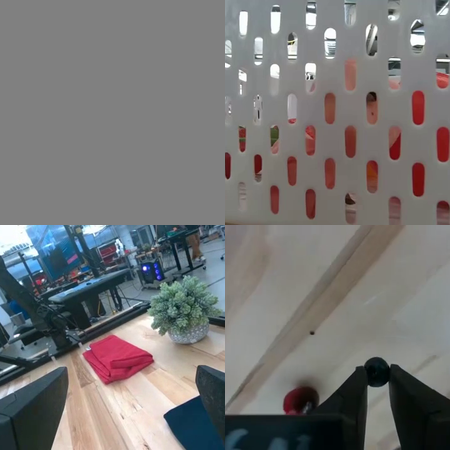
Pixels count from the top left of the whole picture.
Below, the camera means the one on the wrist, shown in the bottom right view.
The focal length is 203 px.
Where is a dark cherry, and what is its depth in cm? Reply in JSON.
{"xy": [376, 370], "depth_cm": 10.0}
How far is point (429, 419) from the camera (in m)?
0.057
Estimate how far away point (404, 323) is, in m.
0.115
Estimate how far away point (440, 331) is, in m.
0.118
